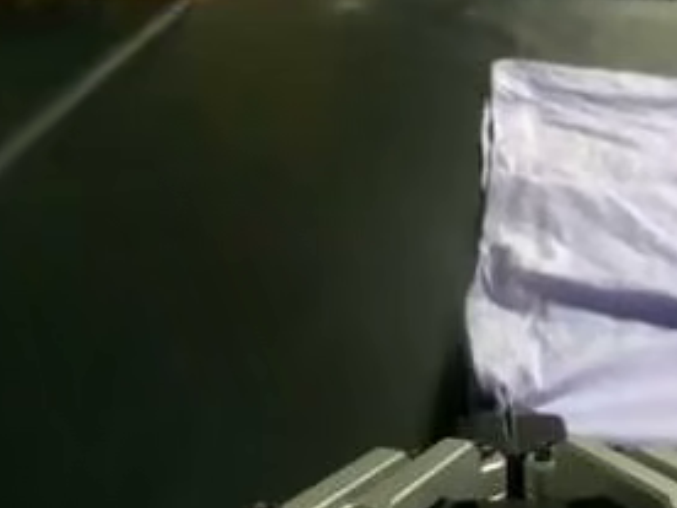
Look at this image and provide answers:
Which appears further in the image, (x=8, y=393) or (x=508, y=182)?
(x=508, y=182)

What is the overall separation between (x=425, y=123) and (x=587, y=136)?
0.089 meters

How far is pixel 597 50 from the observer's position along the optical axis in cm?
52.0

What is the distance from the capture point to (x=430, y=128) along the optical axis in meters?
0.437

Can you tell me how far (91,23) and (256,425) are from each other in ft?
1.480

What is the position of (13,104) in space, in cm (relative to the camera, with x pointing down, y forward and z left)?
(-8.7, 50.3, 18.4)

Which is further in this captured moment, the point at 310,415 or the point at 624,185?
the point at 624,185

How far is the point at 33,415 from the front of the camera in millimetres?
279

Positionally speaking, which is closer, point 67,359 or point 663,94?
point 67,359

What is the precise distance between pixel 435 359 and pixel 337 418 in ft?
0.137

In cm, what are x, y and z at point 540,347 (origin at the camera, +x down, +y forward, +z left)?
(3.3, 27.9, -7.2)

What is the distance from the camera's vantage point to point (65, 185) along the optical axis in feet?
1.352

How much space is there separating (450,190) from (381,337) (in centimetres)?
11.0

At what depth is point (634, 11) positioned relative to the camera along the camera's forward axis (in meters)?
0.582

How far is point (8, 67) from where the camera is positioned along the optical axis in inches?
21.84

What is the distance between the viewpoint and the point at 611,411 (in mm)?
260

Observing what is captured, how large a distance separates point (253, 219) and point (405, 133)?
0.352 feet

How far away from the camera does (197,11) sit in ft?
2.096

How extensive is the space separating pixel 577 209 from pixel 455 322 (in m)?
0.095

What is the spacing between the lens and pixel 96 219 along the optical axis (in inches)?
15.06

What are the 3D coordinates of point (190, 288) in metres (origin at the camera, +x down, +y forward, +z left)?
(0.013, 0.332, 0.056)
